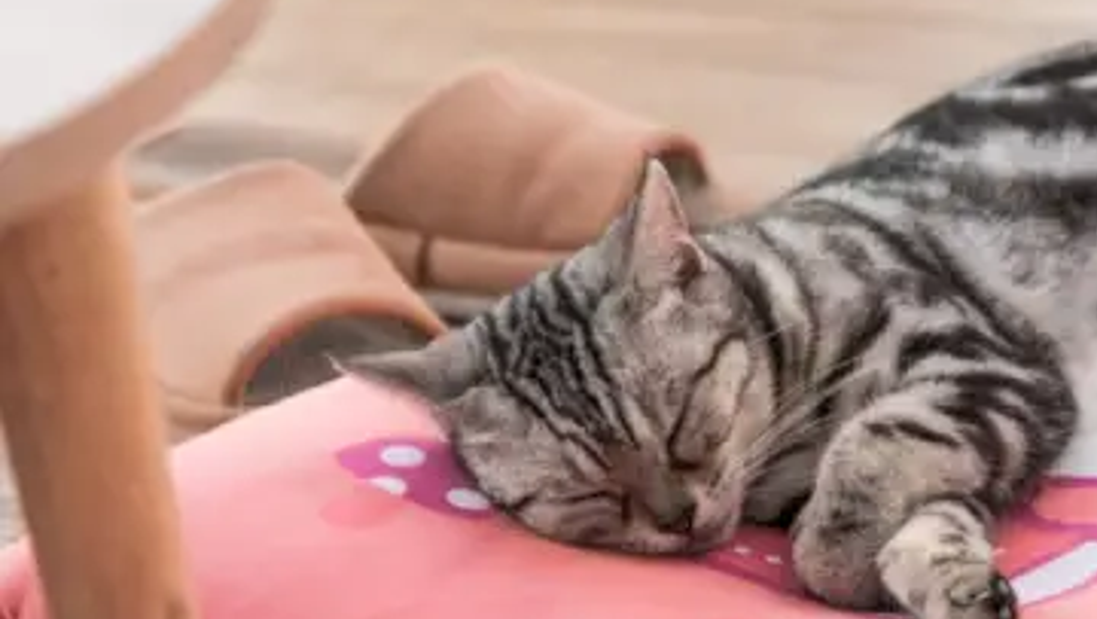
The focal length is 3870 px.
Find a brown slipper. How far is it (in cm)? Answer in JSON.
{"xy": [510, 181], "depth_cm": 144.1}
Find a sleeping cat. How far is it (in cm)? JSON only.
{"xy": [1046, 306], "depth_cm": 127.6}
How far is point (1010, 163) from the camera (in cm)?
129.0
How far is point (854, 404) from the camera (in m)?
1.220
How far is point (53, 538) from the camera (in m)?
0.946
